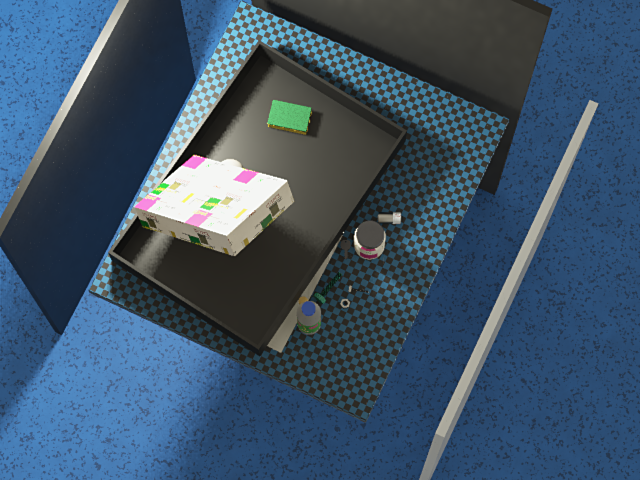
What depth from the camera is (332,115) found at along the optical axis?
13.740ft

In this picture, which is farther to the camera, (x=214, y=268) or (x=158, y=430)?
(x=158, y=430)

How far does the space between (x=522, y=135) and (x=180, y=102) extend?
3.073 ft

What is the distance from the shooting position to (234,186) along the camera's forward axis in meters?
3.953

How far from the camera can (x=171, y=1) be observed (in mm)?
4415

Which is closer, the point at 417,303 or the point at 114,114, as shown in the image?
the point at 417,303

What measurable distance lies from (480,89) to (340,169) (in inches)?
15.81

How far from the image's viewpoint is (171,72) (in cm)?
472.4

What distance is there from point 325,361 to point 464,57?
760 millimetres

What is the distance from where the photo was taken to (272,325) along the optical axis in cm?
398.1

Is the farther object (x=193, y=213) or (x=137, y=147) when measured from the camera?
(x=137, y=147)

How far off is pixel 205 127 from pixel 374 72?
41.4cm

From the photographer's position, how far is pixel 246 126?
4.181 metres

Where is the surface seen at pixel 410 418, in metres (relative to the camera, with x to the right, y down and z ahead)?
(0.237, 0.467, 4.775)

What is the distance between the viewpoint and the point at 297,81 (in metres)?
4.211

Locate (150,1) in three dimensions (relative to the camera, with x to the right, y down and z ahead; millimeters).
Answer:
(-393, -553, 4236)

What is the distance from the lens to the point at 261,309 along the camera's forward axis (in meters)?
4.065

